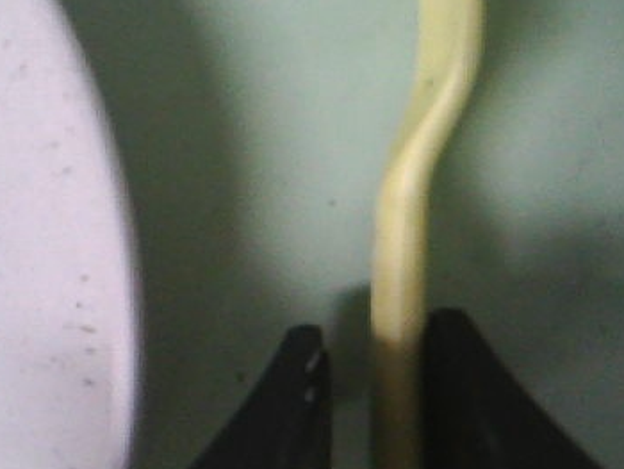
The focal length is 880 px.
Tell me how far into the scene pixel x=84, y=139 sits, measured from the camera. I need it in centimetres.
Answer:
About 12.9 centimetres.
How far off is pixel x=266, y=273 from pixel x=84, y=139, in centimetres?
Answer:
Looks like 3.3 centimetres.
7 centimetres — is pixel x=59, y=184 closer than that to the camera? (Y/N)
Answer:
N
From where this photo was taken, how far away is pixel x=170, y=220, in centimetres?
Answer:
Maybe 13.7 centimetres.
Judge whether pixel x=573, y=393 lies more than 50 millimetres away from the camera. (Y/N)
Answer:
Y
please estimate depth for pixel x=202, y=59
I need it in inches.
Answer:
About 5.3 inches from the camera.
